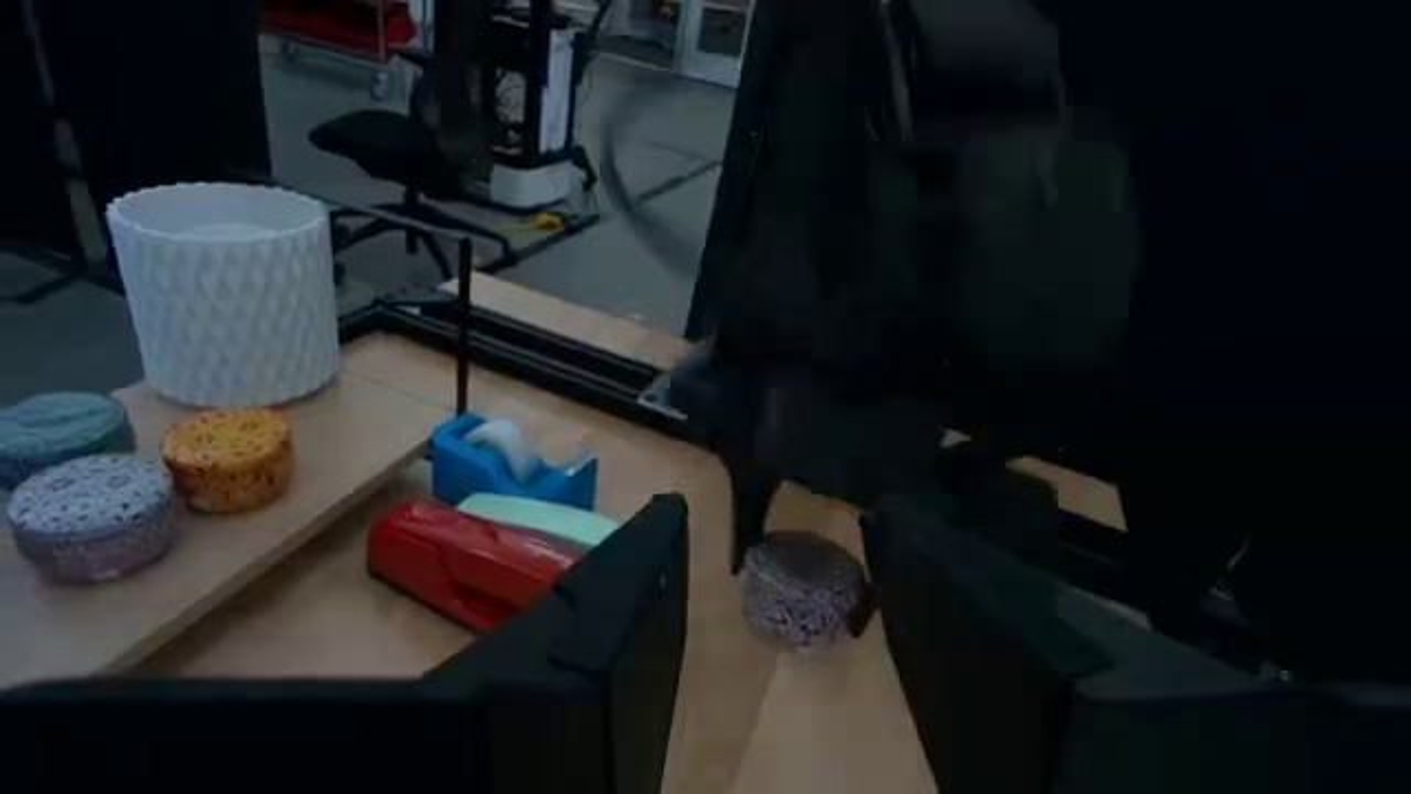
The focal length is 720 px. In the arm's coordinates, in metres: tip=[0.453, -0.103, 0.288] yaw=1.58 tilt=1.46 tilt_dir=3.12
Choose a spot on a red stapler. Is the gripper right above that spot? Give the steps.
Red stapler: pixel (472, 565)
Going straight down, the gripper lands: below the picture
Offset right in the picture ≈ -0.092 m
Offset up in the picture ≈ 0.227 m
Picture right, in the arm's axes = (cos(yaw), sin(yaw)) = (cos(1.58), sin(1.58)) = (-0.009, 1.000)
Picture up, in the arm's axes = (-sin(yaw), cos(yaw)) = (-1.000, -0.009)
Move = offset right × picture right + offset up × picture up = -0.092 × (-0.009, 1.000) + 0.227 × (-1.000, -0.009) = (-0.226, -0.094) m
New position = tip + move = (0.453, -0.103) + (-0.226, -0.094) = (0.227, -0.197) m
Length of the move = √((-0.226)² + (-0.094)²) = 0.245 m
Lined up (within 0.02 m)? 0.245 ≥ 0.02, so no
